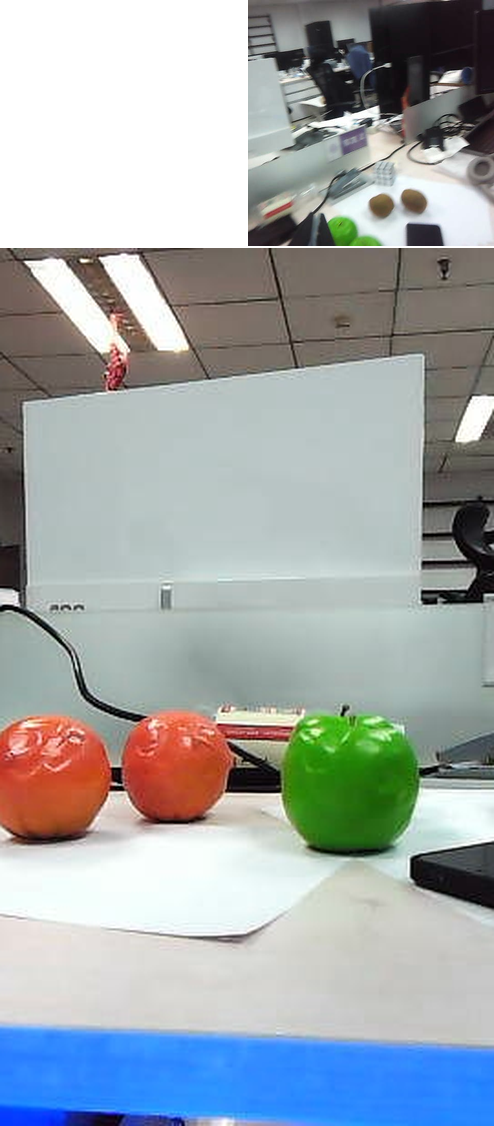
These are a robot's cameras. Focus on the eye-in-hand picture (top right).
[request] Would you say the kiwis at (381, 204) is wider than 3 centimeters? Format: JSON
[reply] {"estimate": true}
